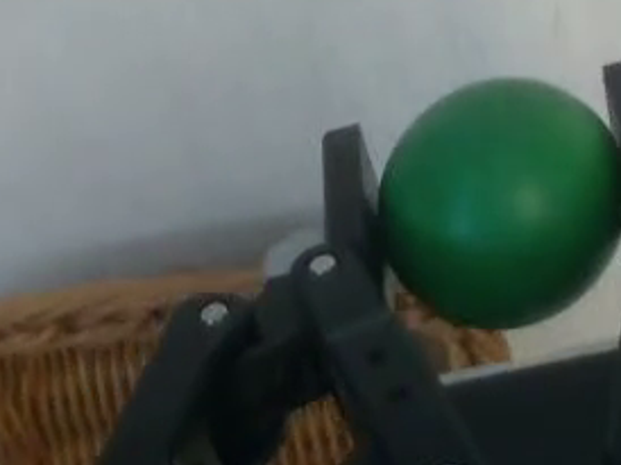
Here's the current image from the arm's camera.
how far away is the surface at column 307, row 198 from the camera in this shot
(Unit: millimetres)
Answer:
Somewhere near 408 mm.
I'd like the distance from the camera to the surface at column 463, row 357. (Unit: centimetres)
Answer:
Looks like 36.9 cm.
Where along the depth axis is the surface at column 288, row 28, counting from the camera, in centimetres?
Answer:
I'd say 38.5 cm.
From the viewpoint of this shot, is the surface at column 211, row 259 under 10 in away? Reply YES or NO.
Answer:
NO.
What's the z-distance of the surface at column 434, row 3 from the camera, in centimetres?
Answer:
Looks like 37.8 cm.
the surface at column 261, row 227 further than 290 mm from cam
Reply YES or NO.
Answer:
YES.
